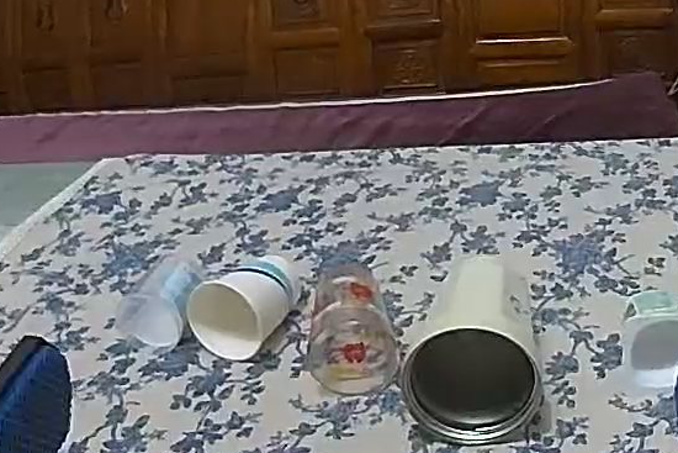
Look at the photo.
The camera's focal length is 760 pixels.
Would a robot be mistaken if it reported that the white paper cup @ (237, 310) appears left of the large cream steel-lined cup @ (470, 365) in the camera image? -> no
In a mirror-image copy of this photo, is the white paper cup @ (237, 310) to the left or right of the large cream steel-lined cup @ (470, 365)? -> right
